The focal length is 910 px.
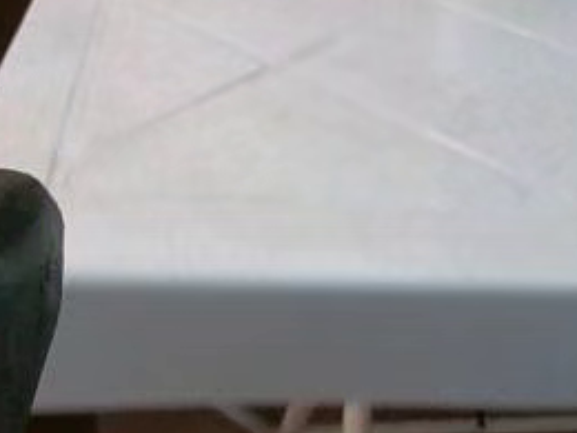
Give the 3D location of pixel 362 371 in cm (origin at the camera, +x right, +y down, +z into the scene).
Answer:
(1.9, 4.0, 23.3)

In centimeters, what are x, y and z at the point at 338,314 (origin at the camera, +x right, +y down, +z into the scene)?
(1.2, 2.4, 22.5)

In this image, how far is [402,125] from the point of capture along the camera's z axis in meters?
0.298

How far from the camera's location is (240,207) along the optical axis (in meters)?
0.248

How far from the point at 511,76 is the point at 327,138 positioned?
96 millimetres

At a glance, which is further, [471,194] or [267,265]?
[471,194]

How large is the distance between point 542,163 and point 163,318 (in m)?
0.134

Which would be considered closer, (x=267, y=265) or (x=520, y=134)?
(x=267, y=265)

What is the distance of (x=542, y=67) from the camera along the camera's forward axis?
0.350 m

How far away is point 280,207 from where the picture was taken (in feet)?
0.819

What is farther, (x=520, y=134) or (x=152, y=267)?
(x=520, y=134)

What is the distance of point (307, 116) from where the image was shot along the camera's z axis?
299 mm

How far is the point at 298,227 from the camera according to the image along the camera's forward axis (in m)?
0.241

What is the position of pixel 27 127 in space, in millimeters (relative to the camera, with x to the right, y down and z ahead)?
(-82, -28, 280)

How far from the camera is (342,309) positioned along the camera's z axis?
22.4cm

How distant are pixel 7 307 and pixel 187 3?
12.69 inches

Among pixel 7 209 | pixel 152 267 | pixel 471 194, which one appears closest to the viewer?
pixel 7 209

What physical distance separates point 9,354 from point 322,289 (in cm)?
14.3

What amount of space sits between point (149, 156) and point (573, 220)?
12.6 centimetres

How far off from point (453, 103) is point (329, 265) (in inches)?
4.47

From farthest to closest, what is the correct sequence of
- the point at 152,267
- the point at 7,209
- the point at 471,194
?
1. the point at 471,194
2. the point at 152,267
3. the point at 7,209

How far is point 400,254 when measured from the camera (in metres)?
0.235

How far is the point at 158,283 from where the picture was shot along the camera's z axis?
0.717 feet
